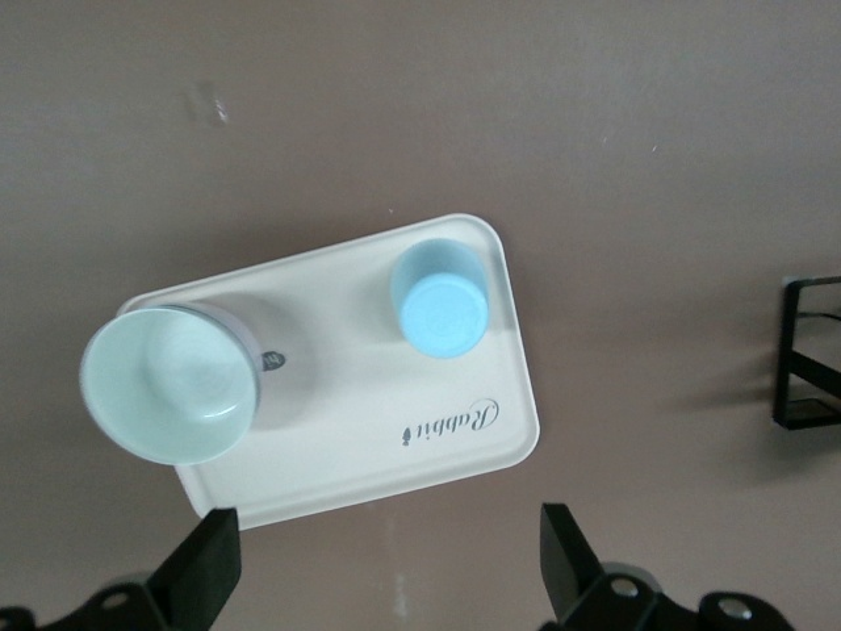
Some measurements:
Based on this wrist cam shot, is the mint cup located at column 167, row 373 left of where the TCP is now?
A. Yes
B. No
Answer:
A.
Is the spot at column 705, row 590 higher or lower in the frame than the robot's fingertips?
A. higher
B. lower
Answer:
B.
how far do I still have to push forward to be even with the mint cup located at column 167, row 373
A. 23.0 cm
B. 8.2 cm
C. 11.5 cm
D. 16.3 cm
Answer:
A.
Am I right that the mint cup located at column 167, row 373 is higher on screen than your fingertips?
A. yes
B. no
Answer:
A.
